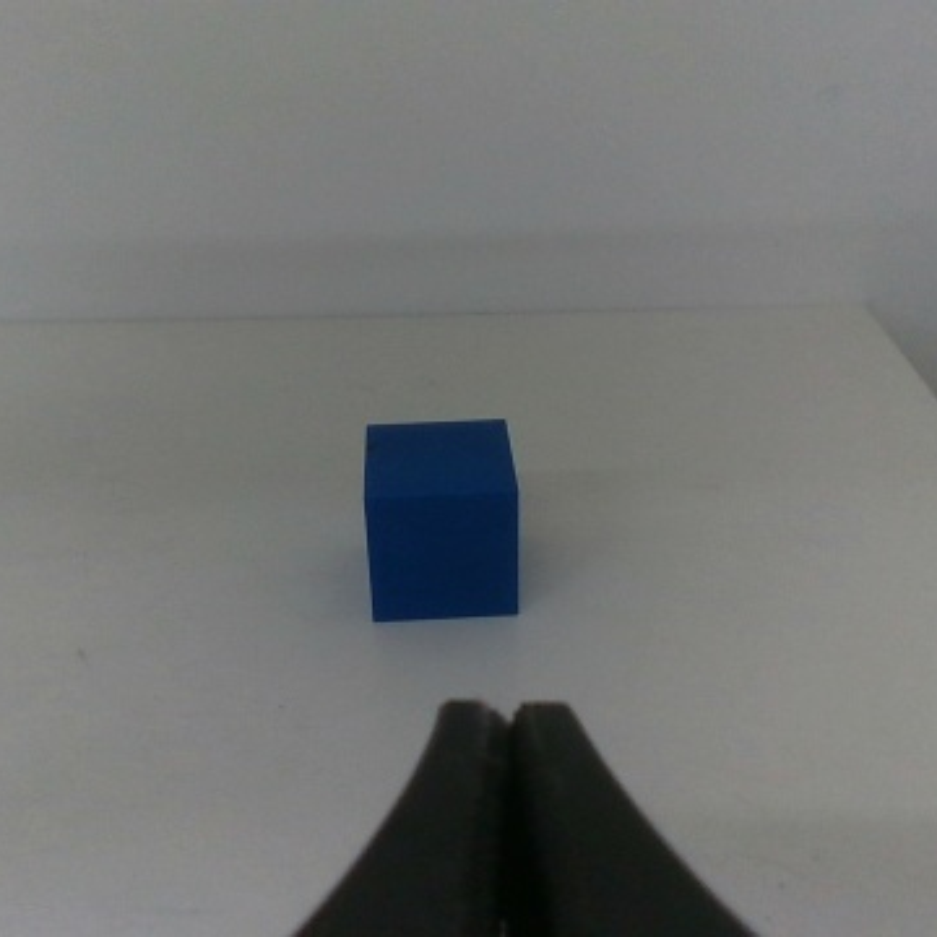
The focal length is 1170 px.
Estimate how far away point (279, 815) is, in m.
0.328
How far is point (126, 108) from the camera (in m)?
0.609
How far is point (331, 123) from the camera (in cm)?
61.1
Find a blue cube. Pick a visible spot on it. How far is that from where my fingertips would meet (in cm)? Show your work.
Where the fingertips would meet: at (500, 791), depth ≈ 11.9 cm
Blue cube: at (441, 493), depth ≈ 37.8 cm
Ahead = object depth - fingertip depth = 37.8 - 11.9 = 25.9 cm
Right of the fingertips ≈ -0.3 cm
Down from the fingertips ≈ -2.6 cm
Total distance = √(ahead² + right² + down²) = √(25.9² + (-0.3)² + (-2.6)²) = 26.0 cm
